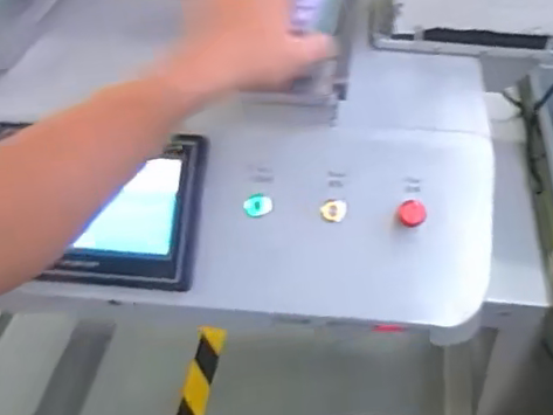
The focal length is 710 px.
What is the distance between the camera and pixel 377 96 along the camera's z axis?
80.2 centimetres

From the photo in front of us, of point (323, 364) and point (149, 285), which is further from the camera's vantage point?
point (323, 364)

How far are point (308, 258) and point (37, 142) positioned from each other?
249 mm

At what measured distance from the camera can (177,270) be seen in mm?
655

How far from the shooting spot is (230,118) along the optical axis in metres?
0.68

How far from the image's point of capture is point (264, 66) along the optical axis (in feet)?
1.93

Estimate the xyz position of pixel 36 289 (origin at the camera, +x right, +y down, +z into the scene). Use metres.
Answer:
(-0.218, 0.074, 0.680)

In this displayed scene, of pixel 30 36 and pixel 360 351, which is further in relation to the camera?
pixel 360 351

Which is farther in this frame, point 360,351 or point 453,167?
point 360,351

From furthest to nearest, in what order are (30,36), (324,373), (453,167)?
(324,373) → (30,36) → (453,167)

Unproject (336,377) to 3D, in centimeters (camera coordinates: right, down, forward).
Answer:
(12.0, 33.7, 142.5)

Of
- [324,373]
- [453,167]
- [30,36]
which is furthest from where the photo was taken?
[324,373]

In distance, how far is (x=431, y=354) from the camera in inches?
53.68

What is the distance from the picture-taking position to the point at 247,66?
1.922 ft

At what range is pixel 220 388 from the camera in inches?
57.62

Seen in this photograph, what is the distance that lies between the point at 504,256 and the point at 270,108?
297mm

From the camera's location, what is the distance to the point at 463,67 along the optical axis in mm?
768

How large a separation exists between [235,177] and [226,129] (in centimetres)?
4.7

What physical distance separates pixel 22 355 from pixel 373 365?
0.74 m

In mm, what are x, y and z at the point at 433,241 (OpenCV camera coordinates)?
(140, 30, 626)

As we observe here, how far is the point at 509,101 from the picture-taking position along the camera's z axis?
3.058 ft

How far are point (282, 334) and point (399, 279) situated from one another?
0.90m

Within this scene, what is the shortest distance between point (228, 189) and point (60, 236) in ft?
0.57
